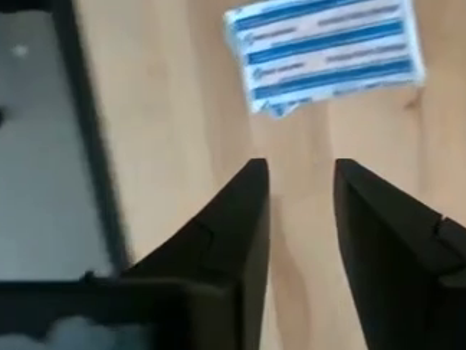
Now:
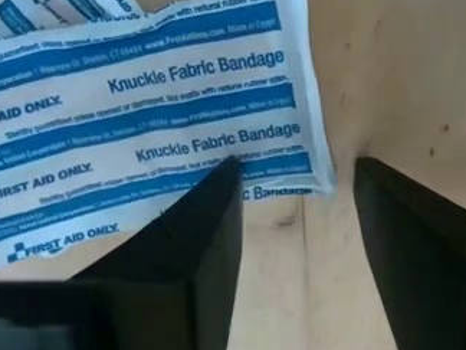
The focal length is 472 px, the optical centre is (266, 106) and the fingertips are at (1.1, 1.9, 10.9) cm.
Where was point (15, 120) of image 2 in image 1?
[276, 37]
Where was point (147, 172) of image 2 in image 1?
[330, 68]
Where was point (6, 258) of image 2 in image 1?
[259, 107]
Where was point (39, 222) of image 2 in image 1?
[278, 91]
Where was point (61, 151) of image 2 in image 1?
[292, 55]
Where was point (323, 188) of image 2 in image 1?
[419, 81]
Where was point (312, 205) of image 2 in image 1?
[426, 95]
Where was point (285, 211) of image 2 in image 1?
[410, 97]
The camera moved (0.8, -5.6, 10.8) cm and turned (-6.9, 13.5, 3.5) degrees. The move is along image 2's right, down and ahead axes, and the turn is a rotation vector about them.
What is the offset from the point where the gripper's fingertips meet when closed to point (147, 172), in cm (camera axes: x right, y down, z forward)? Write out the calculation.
Match in image 1: (330, 68)
Lens distortion: small
Without the rotation = (330, 68) rotated by (6.9, -13.5, -3.5) degrees = (214, 9)
Shift in y = 9 - 172 = -163 px
Pixels from centre = 9 - 106 = -97 px
Depth = (focal length · move down - pixels from centre · move ahead) / shift = (472 · (-5.6) - (-97) · 10.8) / (-163) = (-2643.2 - (-1047.6)) / (-163) = -1595.6 / (-163) = 9.8 cm
Right of the camera = (x - centre x) · depth / focal length = (147 - 266) · 9.8 / 472 = -2.5 cm
Down from the camera = (y - centre y) · depth / focal length = (172 - 106) · 9.8 / 472 = 1.4 cm
Offset = (right, down, depth) - fingertips = (-2.5, 1.4, 9.8) - (1.1, 1.9, 10.9) = (-3.6, -0.5, -1.1) cm
Between the fingers? maybe
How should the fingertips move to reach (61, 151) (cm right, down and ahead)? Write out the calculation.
Match in image 1: (292, 55)
Lens distortion: small
Without the rotation = (292, 55) rotated by (6.9, -13.5, -3.5) degrees = (174, -3)
Shift in y = -3 - 151 = -154 px
Pixels from centre = -3 - 106 = -109 px
Depth = (focal length · move down - pixels from centre · move ahead) / shift = (472 · (-5.6) - (-109) · 10.8) / (-154) = (-2643.2 - (-1177.2)) / (-154) = -1466 / (-154) = 9.5 cm
Right of the camera = (x - centre x) · depth / focal length = (61 - 266) · 9.5 / 472 = -4.1 cm
Down from the camera = (y - centre y) · depth / focal length = (151 - 106) · 9.5 / 472 = 0.9 cm
Offset = (right, down, depth) - fingertips = (-4.1, 0.9, 9.5) - (1.1, 1.9, 10.9) = (-5.2, -1.0, -1.4) cm
Between the fingers? no
